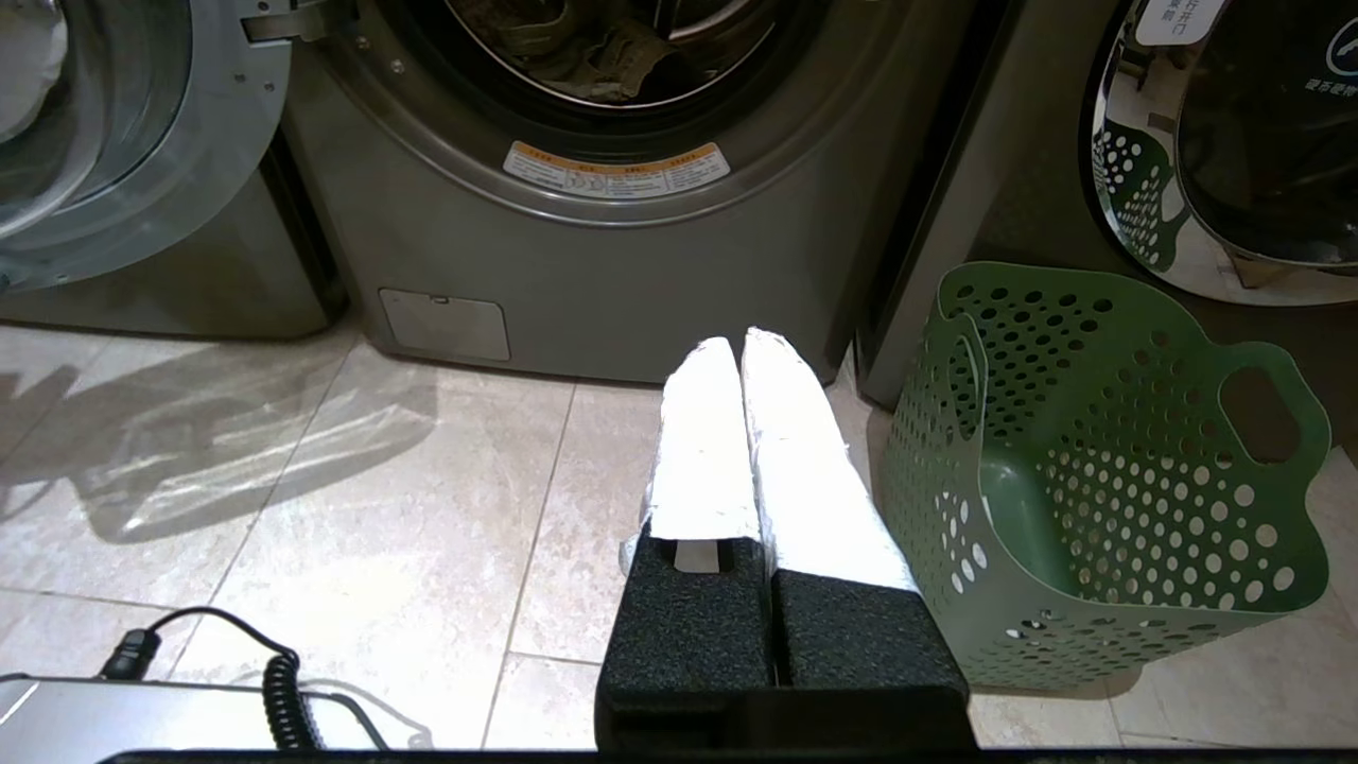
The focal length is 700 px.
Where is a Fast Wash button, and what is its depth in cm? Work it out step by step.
Position in the image: (653, 178)
Opposite edges: (504, 169), (730, 171)
Size in the image = √((730 - 504)² + (171 - 169)²) = 226 px
Physical size ≈ 23.6 cm
Distance = focal length × physical size / size in the image = 700 × 23.6 / 226 = 73.1 cm
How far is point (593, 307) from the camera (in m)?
0.861
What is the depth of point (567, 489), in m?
0.878
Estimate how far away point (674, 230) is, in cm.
76.4
